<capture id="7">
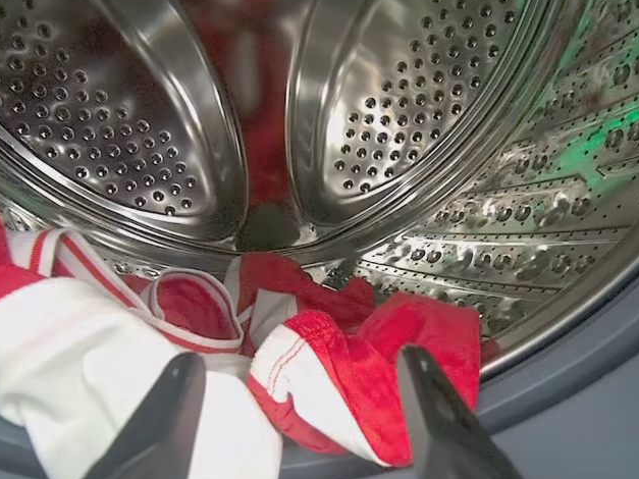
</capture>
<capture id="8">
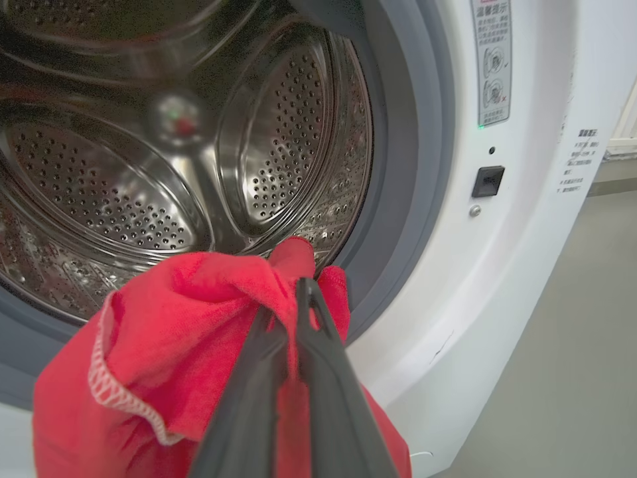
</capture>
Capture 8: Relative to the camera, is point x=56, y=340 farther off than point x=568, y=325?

No.

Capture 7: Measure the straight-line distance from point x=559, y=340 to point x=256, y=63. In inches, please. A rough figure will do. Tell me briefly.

About 10 inches.

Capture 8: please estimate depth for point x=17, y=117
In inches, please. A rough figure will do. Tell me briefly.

That's 14 inches.

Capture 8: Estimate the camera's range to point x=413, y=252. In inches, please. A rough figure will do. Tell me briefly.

Looks like 9 inches.

